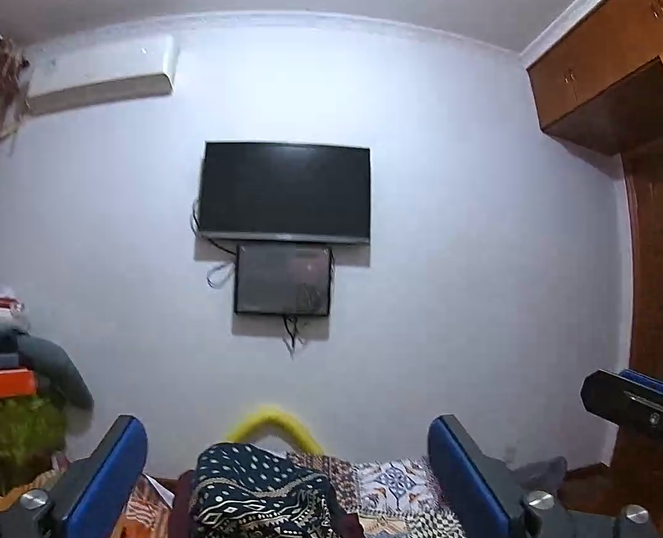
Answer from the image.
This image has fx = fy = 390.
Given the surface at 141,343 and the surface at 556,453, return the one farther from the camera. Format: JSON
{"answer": "surface at 556,453"}
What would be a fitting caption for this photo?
A robot's-eye view of a room with screens and an appliance mounted on a pale wall.
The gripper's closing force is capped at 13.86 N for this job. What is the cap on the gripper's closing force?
The closing force is capped at 13.86 N.
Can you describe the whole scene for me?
The view looks toward a pale wall with a dark screen, a smaller dark panel below it and a white air conditioner at the upper left. Wooden cabinets are at the upper right, and patterned fabrics lie at the bottom. Dark gripper parts with blue pads reach in from the lower edges.
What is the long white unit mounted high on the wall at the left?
It is a wall-mounted air conditioner.
